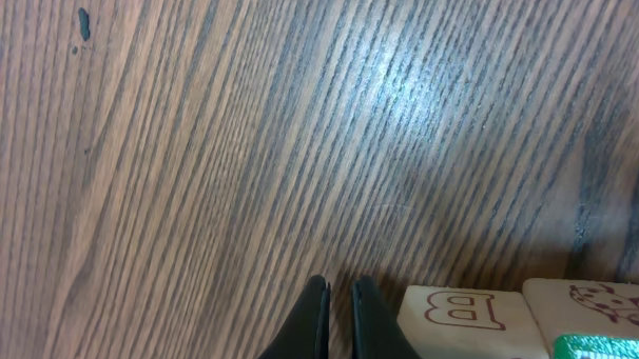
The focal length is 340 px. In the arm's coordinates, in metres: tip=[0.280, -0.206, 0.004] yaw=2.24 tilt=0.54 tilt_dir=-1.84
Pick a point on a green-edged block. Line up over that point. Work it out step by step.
Green-edged block: pixel (575, 346)
Going straight down, the gripper lands at: (349, 278)
Offset right in the picture ≈ 0.053 m
Offset up in the picture ≈ 0.003 m
Picture right, in the arm's axes = (cos(yaw), sin(yaw)) = (cos(2.24), sin(2.24)) = (-0.620, 0.784)
Picture up, in the arm's axes = (-sin(yaw), cos(yaw)) = (-0.784, -0.620)
Move = offset right * picture right + offset up * picture up = 0.053 * (-0.620, 0.784) + 0.003 * (-0.784, -0.620) = (-0.035, 0.040) m
Goal = tip + move = (0.280, -0.206) + (-0.035, 0.040) = (0.245, -0.166) m
Length of the move = sqrt((-0.035)^2 + 0.040^2) = 0.053 m
Lined up to begin with (within 0.02 m)? 0.053 >= 0.02, so no
